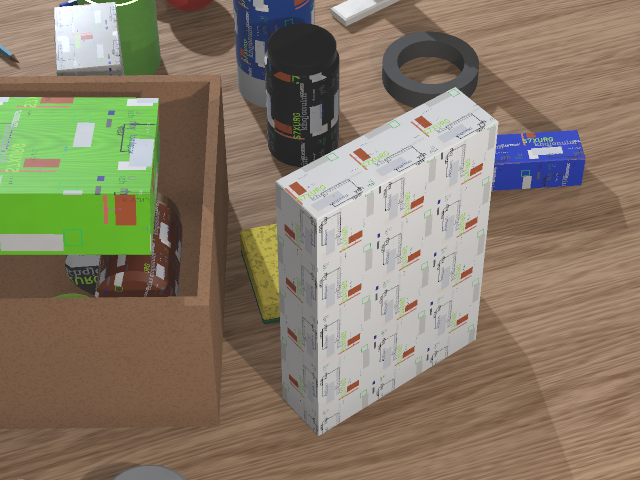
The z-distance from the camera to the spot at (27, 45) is 1.84 metres.
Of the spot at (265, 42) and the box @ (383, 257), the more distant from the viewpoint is the spot at (265, 42).
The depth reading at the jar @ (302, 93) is 1.61 metres.
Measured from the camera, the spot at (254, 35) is 1.69 metres away.
